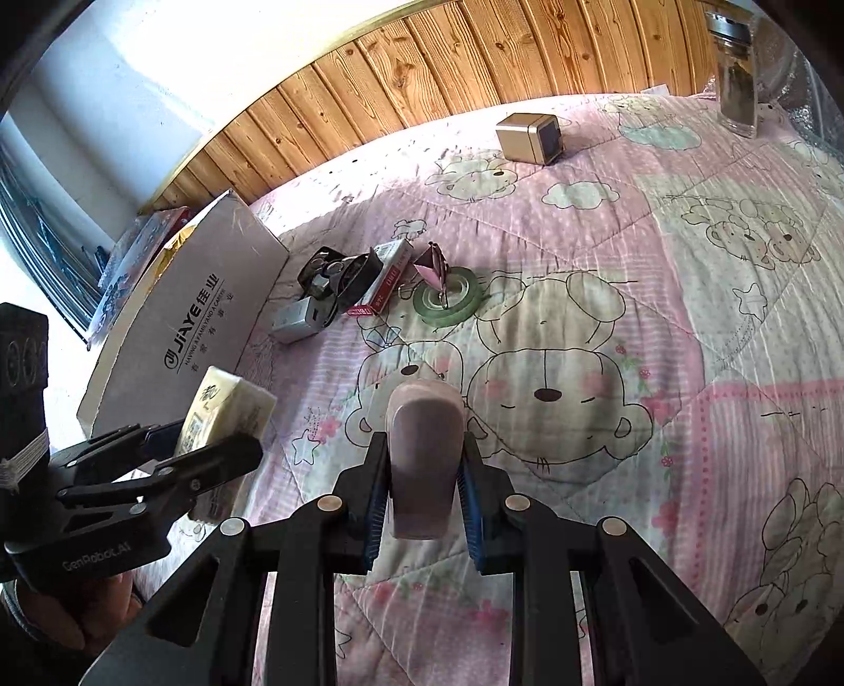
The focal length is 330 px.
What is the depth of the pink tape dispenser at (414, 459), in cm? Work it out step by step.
True size ~ 2.2 cm
Opposite edges: (390, 459), (460, 459)
Apparent size = 460 - 390 = 70 px
Depth = focal length * true size / apparent size = 330 * 2.2 / 70 = 10.4 cm
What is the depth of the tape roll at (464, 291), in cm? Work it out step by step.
True size ~ 4.5 cm
Opposite edges: (419, 314), (478, 283)
Apparent size = sqrt((478 - 419)**2 + (314 - 283)**2) = 67 px
Depth = focal length * true size / apparent size = 330 * 4.5 / 67 = 22.2 cm
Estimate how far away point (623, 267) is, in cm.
17.7
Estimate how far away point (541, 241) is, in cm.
21.6
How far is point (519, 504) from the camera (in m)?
0.08
